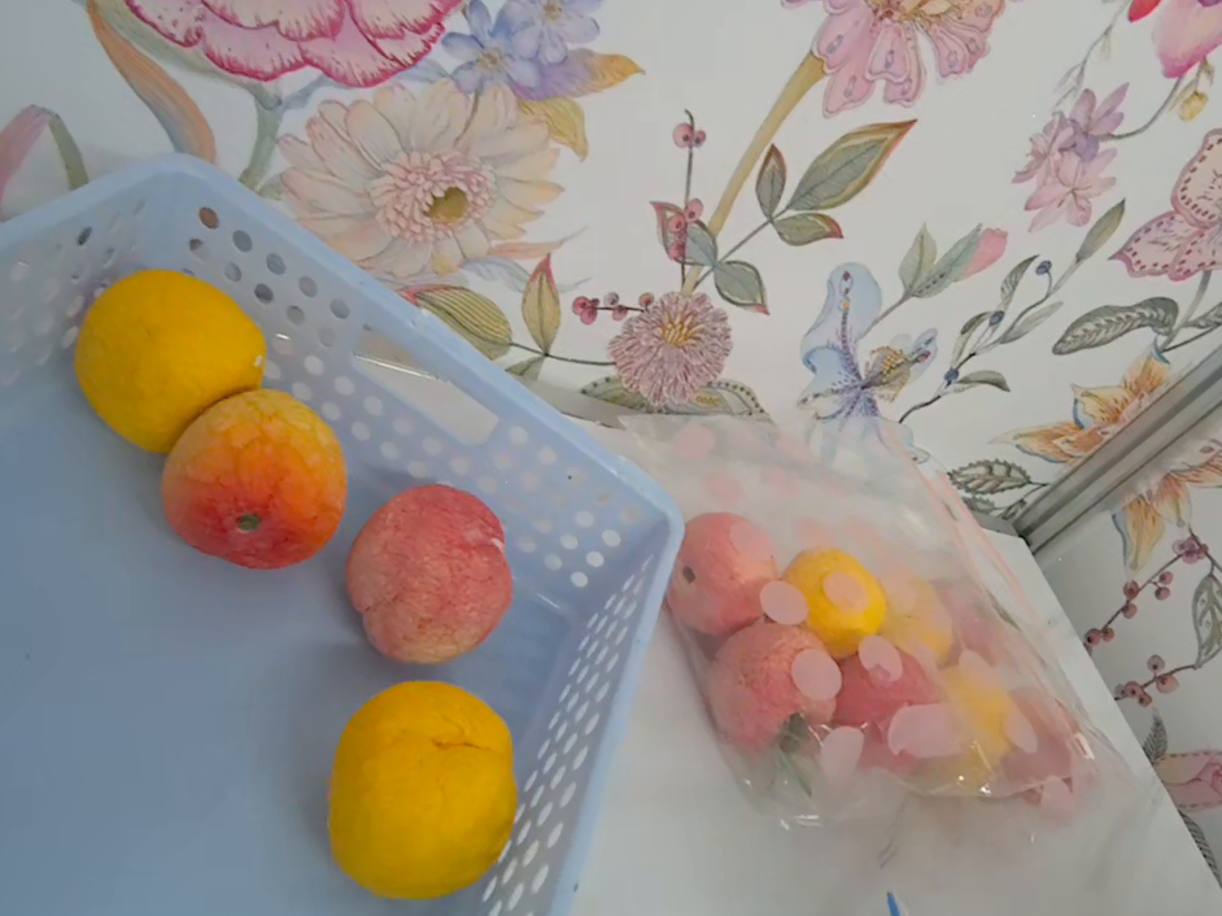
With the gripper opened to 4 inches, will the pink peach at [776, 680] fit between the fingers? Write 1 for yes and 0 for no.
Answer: 1
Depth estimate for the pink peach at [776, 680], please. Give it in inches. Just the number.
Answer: 16
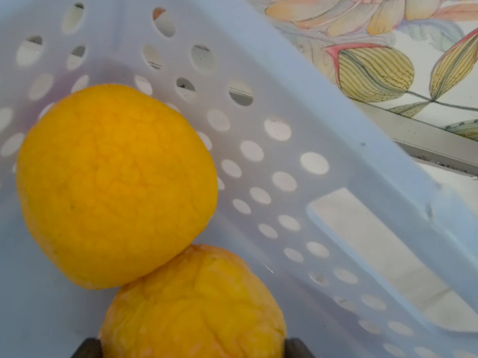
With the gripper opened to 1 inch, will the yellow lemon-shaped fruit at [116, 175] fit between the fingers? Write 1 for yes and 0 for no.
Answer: 0
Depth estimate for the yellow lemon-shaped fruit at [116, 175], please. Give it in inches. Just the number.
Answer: 3
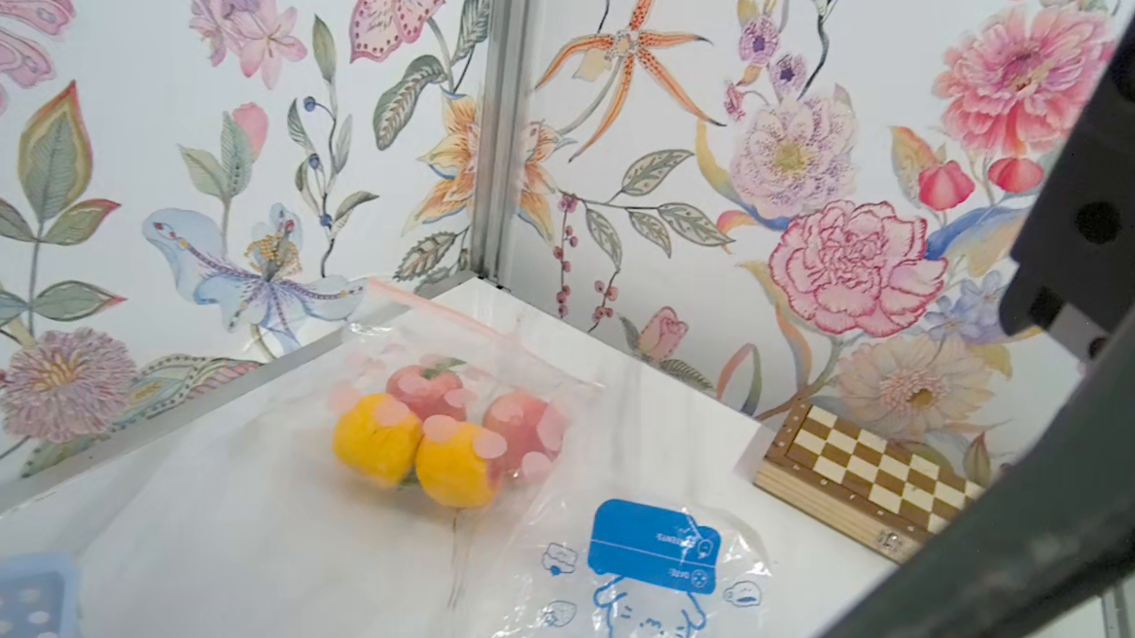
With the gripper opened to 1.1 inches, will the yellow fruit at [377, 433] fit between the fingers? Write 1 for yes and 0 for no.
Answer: 0
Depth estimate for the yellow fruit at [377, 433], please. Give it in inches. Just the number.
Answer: 18
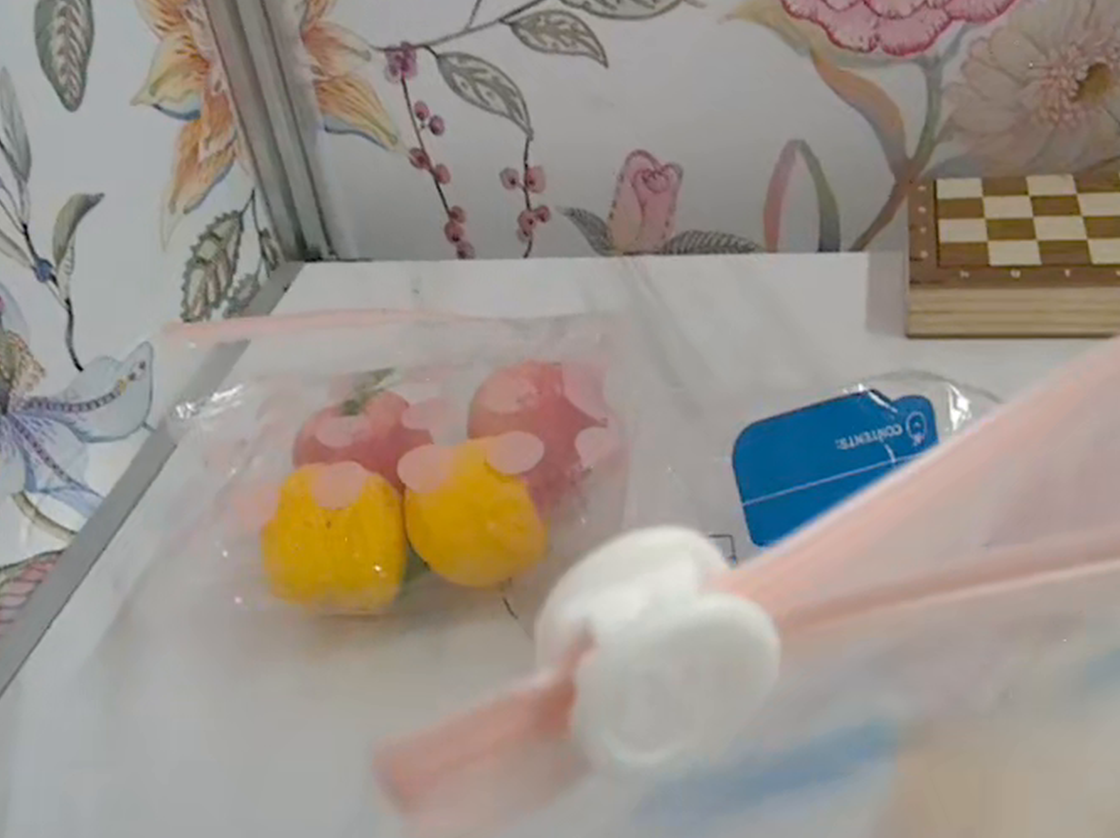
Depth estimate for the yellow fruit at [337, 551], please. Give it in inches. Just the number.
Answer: 18
